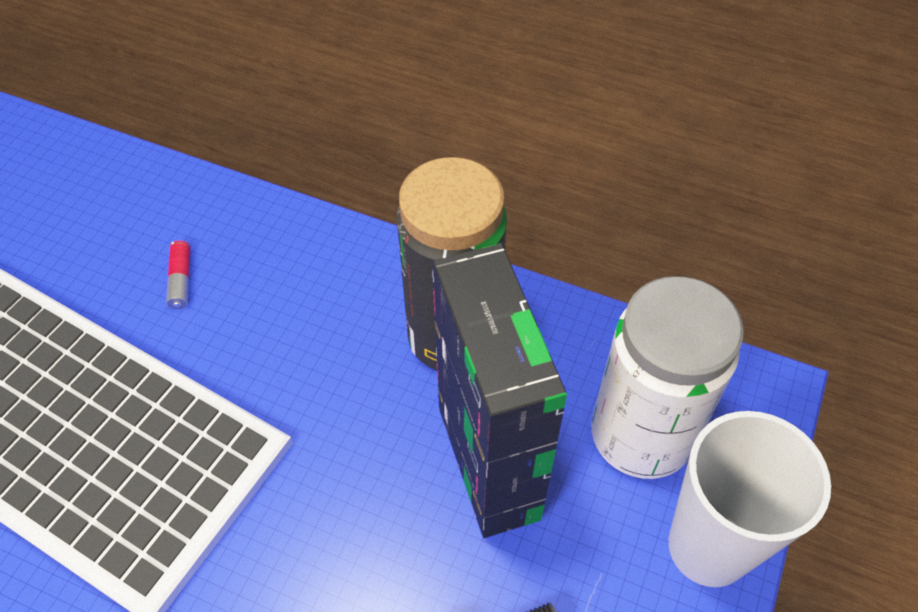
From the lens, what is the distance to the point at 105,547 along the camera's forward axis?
1.690ft

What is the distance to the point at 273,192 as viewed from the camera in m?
0.68

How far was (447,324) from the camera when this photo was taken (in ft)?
1.48

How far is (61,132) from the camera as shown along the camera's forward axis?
0.72 meters

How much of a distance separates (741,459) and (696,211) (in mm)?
1110

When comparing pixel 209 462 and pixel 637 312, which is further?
pixel 209 462

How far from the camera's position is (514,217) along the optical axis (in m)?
1.54

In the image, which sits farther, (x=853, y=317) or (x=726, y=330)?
(x=853, y=317)

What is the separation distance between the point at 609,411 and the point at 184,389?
0.27m

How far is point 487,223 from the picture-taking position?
478 mm

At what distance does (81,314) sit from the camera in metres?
0.62

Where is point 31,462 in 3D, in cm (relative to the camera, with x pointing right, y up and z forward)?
(-25.8, -9.5, 54.6)

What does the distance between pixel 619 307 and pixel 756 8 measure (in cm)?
144.2

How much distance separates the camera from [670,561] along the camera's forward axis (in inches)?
20.71

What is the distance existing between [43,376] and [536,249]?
3.322 ft

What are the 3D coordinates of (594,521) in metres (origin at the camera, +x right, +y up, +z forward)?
(0.081, -0.129, 0.540)

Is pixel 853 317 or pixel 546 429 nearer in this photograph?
pixel 546 429
